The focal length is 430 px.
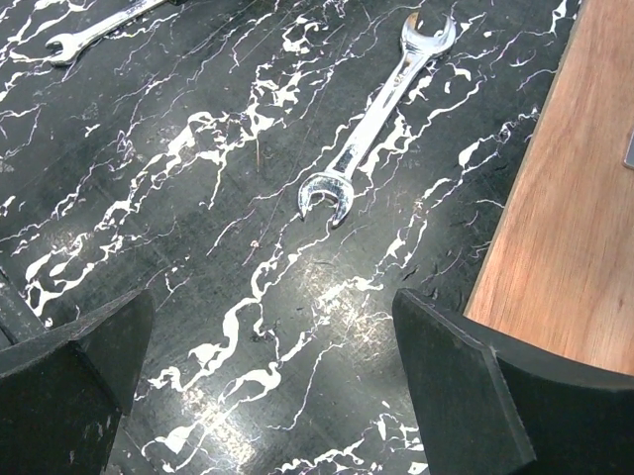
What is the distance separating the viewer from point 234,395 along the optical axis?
0.998 ft

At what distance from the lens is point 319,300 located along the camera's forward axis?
0.326 metres

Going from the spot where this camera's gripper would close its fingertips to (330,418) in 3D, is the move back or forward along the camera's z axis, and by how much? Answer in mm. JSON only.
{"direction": "forward", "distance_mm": 154}

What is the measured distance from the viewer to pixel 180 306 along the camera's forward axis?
0.322 meters

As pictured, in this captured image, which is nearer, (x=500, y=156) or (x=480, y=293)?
(x=480, y=293)

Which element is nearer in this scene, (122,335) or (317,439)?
(122,335)

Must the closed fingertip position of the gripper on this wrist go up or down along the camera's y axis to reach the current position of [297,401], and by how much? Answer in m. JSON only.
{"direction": "down", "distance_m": 0.096}

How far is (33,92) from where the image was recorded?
0.374 metres

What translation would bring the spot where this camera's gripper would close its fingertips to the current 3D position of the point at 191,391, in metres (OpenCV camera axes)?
(-0.076, 0.092, 0.156)

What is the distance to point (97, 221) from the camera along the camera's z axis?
1.114 feet

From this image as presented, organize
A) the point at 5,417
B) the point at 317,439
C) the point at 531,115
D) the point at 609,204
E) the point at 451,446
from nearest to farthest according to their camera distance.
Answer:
the point at 5,417
the point at 451,446
the point at 317,439
the point at 609,204
the point at 531,115

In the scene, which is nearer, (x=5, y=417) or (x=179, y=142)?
(x=5, y=417)

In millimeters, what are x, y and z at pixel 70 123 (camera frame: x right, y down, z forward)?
(-220, -103, 365)

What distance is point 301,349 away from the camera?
1.033ft

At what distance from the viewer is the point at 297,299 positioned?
32.6cm

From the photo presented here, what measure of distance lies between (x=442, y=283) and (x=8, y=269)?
0.345 meters

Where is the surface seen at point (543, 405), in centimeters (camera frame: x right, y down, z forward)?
(3.5, 2.6, 7.0)

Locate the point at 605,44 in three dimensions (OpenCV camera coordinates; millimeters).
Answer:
(240, -162, 381)

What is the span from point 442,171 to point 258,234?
15.7 centimetres

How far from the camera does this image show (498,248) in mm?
327

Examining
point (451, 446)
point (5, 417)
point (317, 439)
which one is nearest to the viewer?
point (5, 417)

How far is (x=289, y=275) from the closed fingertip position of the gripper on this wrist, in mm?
182

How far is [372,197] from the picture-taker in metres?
0.350

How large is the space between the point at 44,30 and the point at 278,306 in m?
0.354

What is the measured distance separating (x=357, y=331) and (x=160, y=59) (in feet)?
0.977

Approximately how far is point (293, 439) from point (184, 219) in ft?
0.611

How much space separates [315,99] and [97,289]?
241 mm
